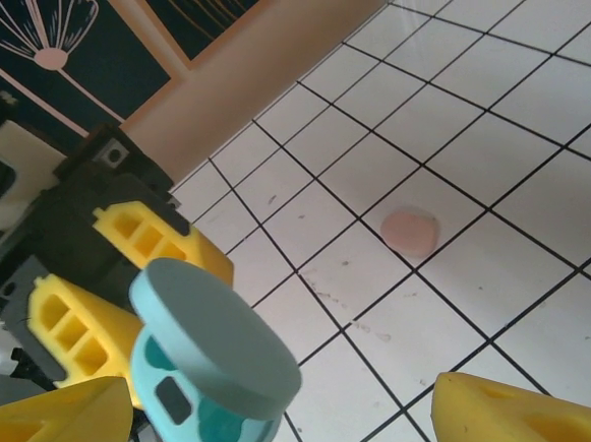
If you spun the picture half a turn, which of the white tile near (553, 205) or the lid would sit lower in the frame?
the white tile
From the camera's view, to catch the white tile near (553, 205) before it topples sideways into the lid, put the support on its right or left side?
left
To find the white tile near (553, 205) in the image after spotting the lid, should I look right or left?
right
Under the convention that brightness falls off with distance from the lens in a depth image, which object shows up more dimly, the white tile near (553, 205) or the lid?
the white tile
